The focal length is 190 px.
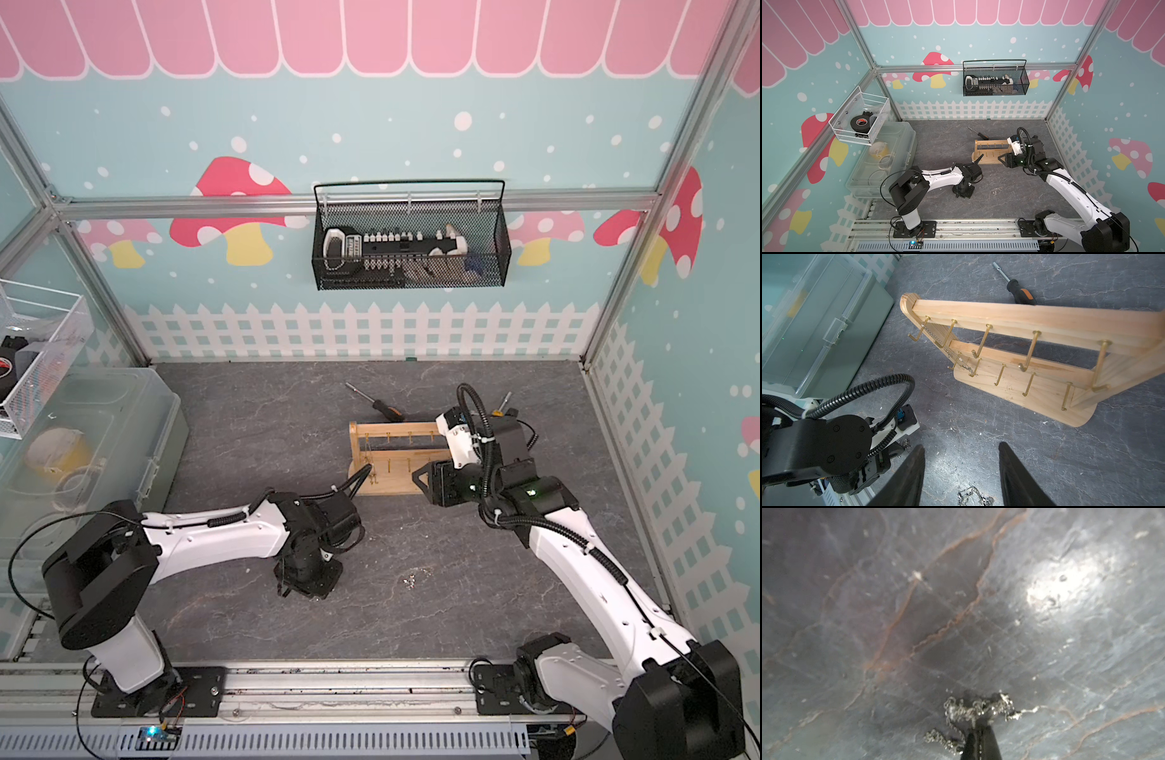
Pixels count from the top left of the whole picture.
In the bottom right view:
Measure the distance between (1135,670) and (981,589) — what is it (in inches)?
2.86

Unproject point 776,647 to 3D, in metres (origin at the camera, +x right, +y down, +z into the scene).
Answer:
(-0.063, 0.004, 0.072)

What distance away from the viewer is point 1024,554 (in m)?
0.055

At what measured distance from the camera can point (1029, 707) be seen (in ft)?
0.280

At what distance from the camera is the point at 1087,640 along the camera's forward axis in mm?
69

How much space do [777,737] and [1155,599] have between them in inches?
6.39

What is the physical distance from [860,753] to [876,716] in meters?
0.028

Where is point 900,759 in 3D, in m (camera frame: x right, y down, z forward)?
(-0.032, 0.061, 0.104)

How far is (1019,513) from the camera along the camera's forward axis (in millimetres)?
51

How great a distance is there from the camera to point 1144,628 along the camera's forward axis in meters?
0.066

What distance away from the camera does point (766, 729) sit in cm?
9.3

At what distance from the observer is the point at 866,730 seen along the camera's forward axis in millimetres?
93

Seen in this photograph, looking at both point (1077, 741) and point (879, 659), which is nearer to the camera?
point (879, 659)

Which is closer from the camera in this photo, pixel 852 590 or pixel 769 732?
pixel 852 590

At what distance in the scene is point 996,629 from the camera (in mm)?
67

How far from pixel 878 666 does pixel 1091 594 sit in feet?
0.257

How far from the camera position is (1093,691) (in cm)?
8.0

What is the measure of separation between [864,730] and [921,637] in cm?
5.6

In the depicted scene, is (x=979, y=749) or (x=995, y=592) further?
(x=979, y=749)

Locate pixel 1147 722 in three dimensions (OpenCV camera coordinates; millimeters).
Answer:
(93, 42, 90)

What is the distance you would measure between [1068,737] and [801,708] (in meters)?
0.123
